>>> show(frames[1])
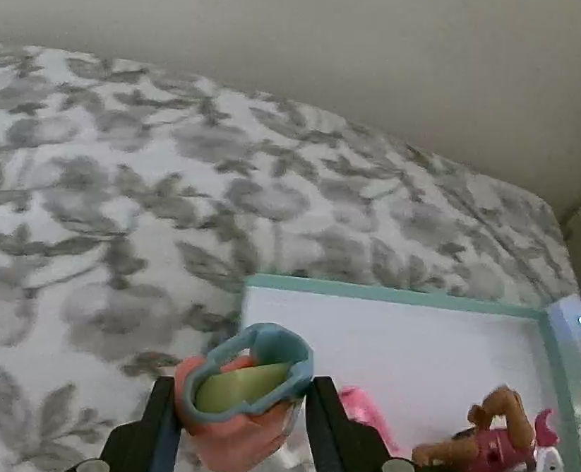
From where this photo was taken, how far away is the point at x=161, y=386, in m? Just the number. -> 0.103
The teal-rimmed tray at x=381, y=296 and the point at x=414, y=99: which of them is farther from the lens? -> point at x=414, y=99
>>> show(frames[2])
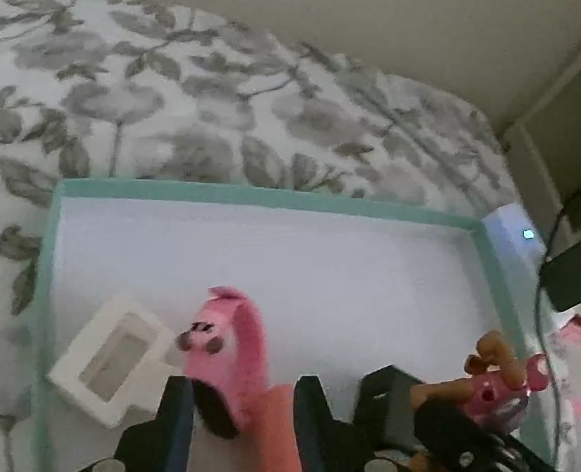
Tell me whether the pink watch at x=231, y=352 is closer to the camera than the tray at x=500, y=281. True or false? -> True.
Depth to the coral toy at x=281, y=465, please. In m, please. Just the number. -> 0.158
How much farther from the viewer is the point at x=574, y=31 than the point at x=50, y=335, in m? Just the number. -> 0.268
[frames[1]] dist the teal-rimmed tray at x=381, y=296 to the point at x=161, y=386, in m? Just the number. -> 0.236
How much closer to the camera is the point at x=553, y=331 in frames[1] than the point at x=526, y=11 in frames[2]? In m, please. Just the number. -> 0.075
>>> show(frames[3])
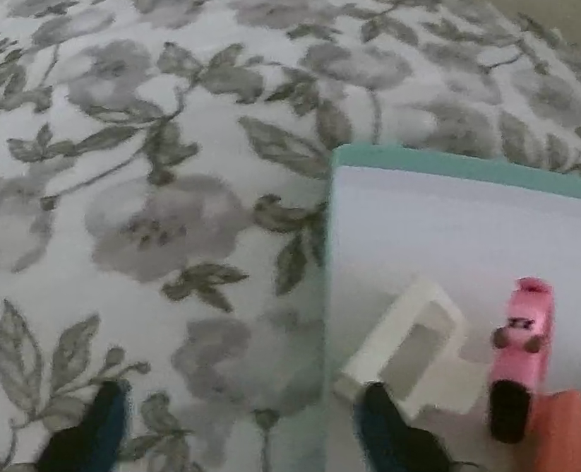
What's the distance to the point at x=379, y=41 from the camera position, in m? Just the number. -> 0.281
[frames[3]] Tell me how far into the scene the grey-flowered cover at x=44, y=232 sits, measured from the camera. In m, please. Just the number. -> 0.196
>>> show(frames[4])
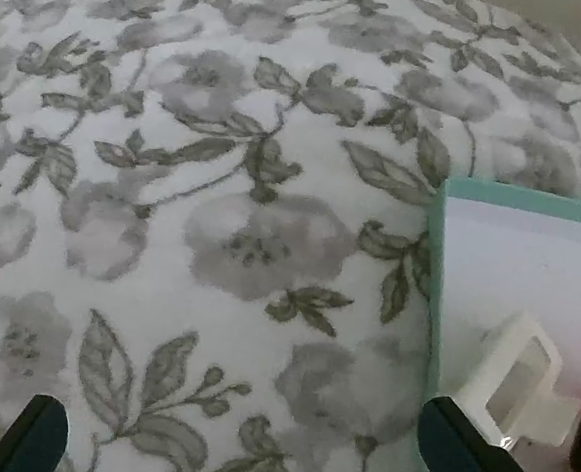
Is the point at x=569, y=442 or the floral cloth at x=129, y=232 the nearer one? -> point at x=569, y=442
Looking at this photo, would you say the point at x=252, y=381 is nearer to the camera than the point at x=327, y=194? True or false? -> True.
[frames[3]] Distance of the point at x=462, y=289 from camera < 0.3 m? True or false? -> True.
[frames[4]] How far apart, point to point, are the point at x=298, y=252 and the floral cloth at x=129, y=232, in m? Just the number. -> 0.085
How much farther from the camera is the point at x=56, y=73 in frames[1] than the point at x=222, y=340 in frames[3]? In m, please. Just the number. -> 0.215
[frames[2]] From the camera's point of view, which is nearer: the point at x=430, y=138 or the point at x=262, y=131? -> point at x=262, y=131
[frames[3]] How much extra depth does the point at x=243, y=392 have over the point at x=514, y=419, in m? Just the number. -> 0.030
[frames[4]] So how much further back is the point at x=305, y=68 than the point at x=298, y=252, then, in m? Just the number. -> 0.067
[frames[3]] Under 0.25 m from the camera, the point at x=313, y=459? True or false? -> True.
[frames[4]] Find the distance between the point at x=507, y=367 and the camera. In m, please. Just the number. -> 0.144
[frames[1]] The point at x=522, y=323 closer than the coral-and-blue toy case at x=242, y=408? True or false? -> False.
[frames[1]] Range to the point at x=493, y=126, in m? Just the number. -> 0.520
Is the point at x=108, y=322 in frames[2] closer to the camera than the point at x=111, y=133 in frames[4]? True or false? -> True.
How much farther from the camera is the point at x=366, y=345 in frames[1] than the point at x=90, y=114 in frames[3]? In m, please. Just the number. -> 0.074
